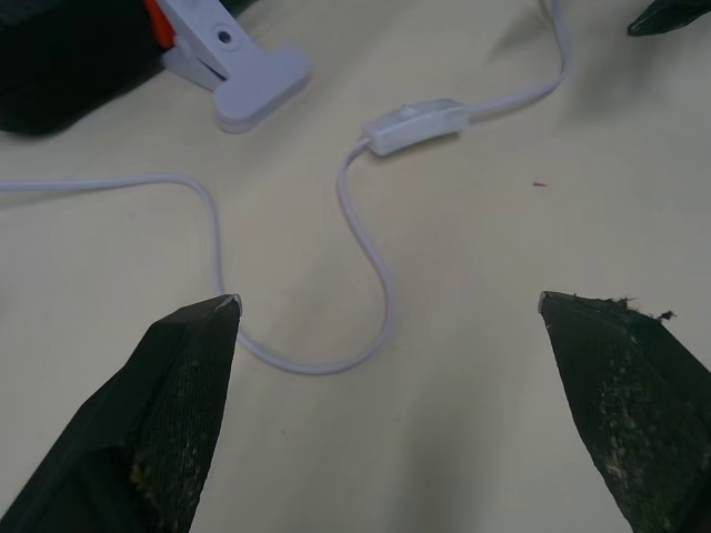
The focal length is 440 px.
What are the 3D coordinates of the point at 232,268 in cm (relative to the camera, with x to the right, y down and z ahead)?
(-6.1, 0.0, 21.7)

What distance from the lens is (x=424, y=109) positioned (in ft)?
0.802

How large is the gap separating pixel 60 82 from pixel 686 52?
405 millimetres

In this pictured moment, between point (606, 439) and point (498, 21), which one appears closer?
point (606, 439)

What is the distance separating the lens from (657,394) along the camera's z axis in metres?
0.065

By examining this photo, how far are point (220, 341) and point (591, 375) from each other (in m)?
0.073

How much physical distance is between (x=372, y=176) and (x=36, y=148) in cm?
21.2

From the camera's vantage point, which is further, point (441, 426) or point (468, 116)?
point (468, 116)

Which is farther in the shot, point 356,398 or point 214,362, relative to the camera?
point 356,398

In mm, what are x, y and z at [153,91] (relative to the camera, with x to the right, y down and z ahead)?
(-138, -122, 298)

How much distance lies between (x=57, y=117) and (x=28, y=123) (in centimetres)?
1.7

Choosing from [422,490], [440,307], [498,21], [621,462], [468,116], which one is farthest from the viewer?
[498,21]

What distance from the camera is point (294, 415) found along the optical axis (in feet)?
0.577

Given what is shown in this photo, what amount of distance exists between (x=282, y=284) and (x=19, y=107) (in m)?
0.191

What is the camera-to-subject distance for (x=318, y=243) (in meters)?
0.223

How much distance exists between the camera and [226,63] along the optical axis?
0.871 feet

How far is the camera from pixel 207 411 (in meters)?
0.080

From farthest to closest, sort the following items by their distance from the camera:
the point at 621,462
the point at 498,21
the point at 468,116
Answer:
the point at 498,21 → the point at 468,116 → the point at 621,462

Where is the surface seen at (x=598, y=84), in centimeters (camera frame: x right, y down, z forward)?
(15.8, -12.0, 28.1)

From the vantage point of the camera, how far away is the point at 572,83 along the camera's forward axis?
28.3 cm

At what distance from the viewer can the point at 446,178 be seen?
24.4 cm

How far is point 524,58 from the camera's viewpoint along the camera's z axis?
299 mm
